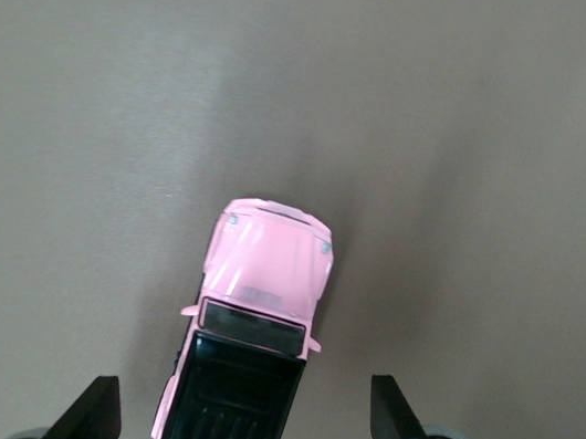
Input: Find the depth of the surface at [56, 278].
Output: 19.2 cm.
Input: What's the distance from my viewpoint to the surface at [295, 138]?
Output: 19.8 cm.
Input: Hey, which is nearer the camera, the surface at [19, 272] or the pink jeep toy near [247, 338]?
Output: The pink jeep toy near [247, 338].
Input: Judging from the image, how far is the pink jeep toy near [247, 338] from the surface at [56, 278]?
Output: 10.0 cm.
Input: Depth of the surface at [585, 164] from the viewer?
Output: 21.3 cm.
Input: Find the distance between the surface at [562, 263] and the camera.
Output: 21.6 cm.
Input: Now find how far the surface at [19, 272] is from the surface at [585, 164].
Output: 27.4 cm.
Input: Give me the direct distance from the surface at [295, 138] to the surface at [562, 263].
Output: 14.5 cm.
